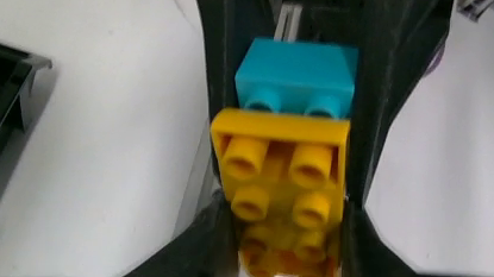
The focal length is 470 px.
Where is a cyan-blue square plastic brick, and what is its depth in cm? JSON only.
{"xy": [305, 79], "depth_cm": 11.9}
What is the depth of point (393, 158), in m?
0.588
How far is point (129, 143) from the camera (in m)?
0.440
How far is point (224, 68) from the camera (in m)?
0.124
